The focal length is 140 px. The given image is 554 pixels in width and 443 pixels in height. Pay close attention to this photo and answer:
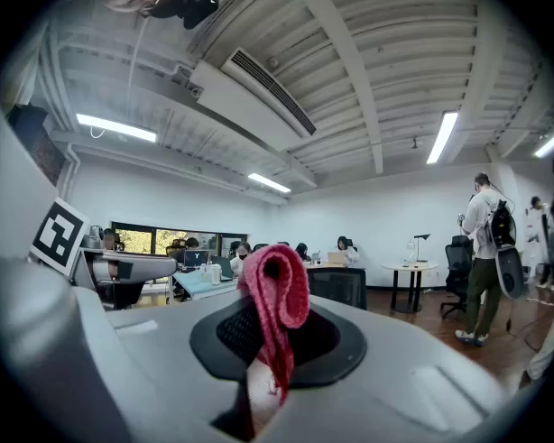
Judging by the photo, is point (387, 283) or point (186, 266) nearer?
point (186, 266)

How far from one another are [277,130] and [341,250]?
7.595ft

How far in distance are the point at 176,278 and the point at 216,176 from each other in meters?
2.130

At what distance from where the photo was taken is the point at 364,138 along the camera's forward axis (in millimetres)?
1917

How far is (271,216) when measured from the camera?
15.371ft

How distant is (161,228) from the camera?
244.6cm

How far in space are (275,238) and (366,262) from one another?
107.65 inches

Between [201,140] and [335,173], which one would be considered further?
[335,173]

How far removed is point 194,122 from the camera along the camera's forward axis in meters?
1.663

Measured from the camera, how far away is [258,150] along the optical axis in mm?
2076

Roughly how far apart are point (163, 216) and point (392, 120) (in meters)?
4.539

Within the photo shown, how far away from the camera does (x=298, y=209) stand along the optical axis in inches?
157.09

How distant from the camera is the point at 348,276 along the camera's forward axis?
0.913 m

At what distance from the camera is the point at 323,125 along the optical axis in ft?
5.880

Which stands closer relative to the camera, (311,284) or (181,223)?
(311,284)

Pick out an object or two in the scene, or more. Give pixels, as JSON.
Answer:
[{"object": "cloth", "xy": [274, 304]}]

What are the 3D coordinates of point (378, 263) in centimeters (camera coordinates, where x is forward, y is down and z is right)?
(246.0, 91.2, 218.0)

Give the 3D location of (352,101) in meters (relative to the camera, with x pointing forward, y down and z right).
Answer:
(1.274, -1.571, 0.973)
